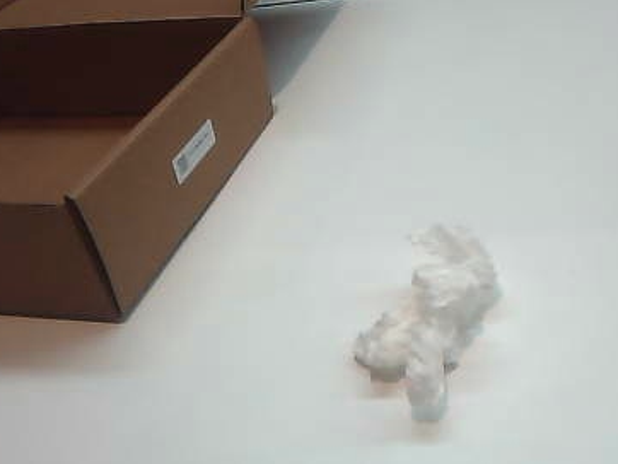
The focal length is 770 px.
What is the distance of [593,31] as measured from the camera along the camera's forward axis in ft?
1.579

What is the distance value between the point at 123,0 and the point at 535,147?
275mm

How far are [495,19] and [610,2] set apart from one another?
76 mm

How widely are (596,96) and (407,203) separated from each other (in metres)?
0.134

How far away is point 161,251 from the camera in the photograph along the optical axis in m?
0.359

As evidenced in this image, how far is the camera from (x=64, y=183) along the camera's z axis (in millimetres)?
441

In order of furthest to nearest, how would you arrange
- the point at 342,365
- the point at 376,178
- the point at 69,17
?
the point at 69,17 > the point at 376,178 > the point at 342,365

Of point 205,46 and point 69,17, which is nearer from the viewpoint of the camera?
point 205,46

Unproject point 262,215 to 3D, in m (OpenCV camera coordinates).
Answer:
(-0.023, -0.008, 0.383)

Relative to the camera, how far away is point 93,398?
0.299 m

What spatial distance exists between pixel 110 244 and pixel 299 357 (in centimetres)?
9.1

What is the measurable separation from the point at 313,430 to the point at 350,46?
0.334 m

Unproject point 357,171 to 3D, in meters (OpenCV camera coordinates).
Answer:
(0.025, -0.031, 0.399)

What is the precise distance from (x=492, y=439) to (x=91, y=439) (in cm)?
14.1

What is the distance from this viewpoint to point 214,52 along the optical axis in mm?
405

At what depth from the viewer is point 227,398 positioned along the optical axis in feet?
0.935

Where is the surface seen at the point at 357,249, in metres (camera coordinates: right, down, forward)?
(0.022, 0.008, 0.344)

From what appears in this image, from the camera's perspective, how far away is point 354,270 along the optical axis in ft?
1.091

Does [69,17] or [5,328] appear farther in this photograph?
[69,17]

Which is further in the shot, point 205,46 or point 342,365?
point 205,46

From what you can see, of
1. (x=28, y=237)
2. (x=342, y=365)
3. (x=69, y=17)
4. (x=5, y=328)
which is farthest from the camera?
(x=69, y=17)

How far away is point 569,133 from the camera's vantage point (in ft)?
1.277

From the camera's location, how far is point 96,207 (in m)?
0.312
